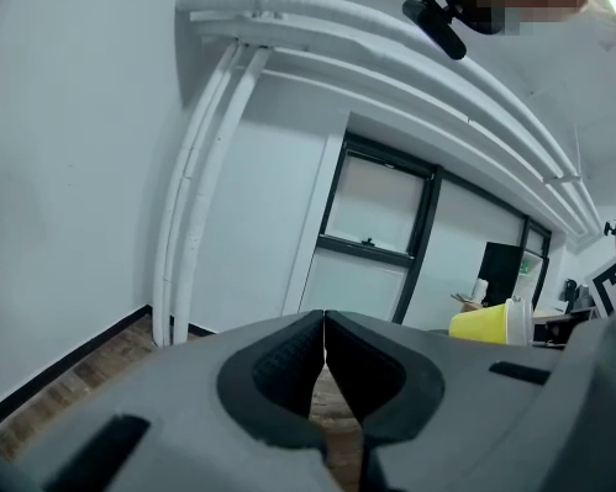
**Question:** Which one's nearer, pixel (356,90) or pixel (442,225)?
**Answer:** Pixel (356,90).

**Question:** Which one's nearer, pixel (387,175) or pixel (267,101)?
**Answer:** Pixel (267,101).

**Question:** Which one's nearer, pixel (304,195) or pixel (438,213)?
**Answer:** Pixel (304,195).

